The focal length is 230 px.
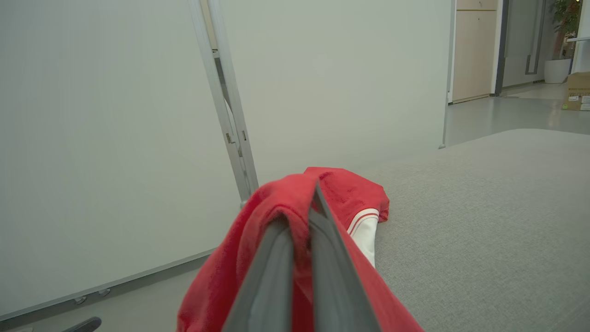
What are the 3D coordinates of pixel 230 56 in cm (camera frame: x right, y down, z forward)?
(-20.0, -35.2, 72.1)

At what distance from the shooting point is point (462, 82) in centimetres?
287.7

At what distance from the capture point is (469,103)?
3.027 meters

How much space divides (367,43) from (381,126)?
33.7 centimetres

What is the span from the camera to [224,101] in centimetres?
75.3

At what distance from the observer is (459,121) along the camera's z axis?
228.8 centimetres

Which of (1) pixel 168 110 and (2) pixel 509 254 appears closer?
(2) pixel 509 254

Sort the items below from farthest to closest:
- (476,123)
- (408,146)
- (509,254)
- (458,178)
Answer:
1. (476,123)
2. (408,146)
3. (458,178)
4. (509,254)

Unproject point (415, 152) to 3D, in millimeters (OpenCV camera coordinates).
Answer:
(593, -63, 1080)

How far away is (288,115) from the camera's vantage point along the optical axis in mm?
831

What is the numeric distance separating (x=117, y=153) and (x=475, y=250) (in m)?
0.903

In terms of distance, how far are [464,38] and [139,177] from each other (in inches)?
144.16

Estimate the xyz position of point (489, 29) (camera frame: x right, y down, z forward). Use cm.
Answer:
(256.6, -178.0, 279.8)

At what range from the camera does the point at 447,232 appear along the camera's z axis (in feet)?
1.183

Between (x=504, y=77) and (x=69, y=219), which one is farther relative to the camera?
(x=504, y=77)

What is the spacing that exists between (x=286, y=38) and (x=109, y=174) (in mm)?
720

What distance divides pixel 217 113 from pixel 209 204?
13.08 inches

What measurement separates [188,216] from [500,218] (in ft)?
2.812

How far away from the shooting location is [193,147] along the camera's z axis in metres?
0.757

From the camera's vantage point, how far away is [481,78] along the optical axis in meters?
2.984

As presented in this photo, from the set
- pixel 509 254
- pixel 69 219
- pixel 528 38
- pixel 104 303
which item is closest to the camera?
pixel 509 254

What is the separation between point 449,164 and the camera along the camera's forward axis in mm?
581

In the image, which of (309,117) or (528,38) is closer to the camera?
(309,117)
